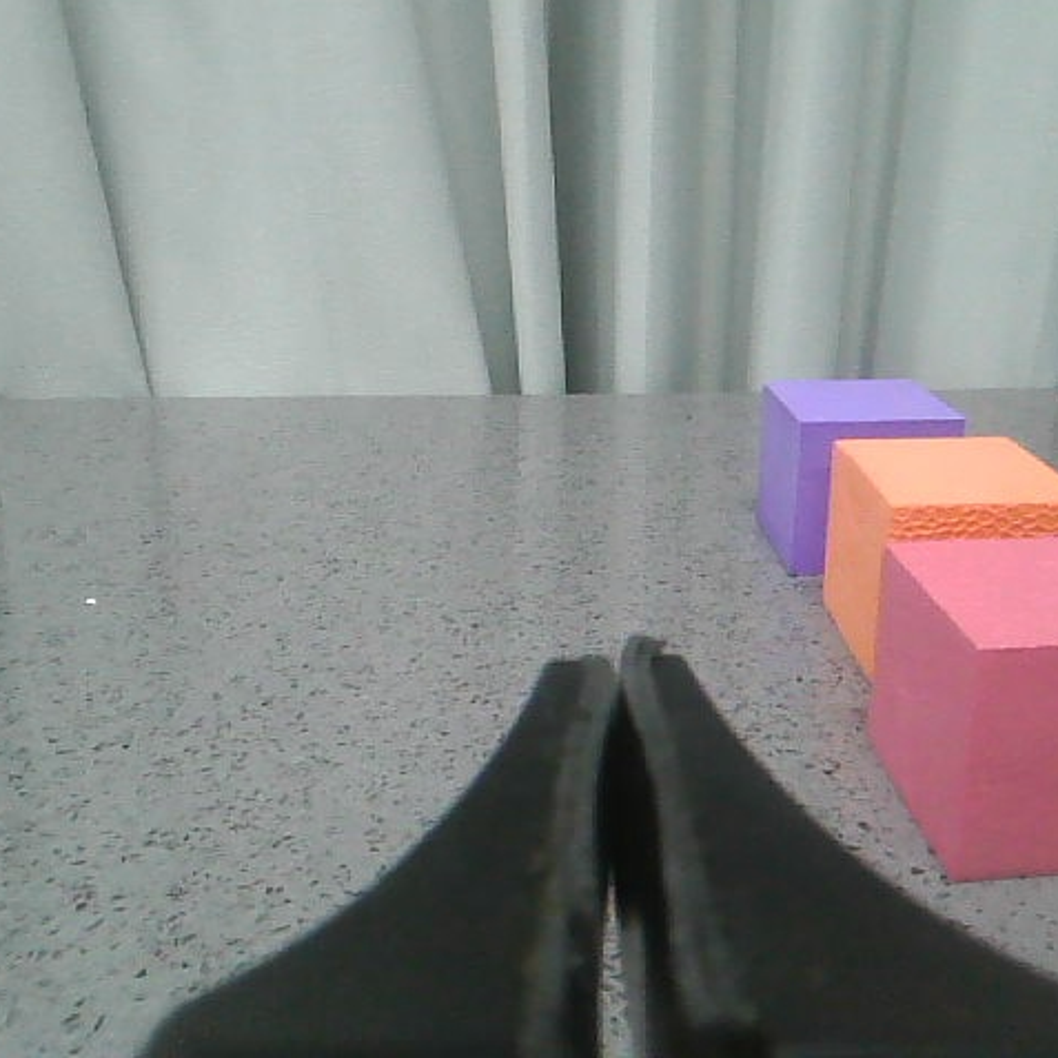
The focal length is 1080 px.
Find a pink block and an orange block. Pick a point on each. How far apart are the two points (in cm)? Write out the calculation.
Pink block: at (1056, 693), depth ~ 23.3 cm
Orange block: at (903, 486), depth ~ 32.1 cm
Offset in the image plane ~ 4.4 cm
Depth offset = 32.1 - 23.3 = 8.8 cm
Total distance = sqrt(offset in the image plane**2 + depth offset**2) = sqrt(4.4**2 + 8.8**2) = 9.8 cm
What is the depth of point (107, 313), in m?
0.615
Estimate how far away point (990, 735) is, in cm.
23.6
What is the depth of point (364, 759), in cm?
29.0
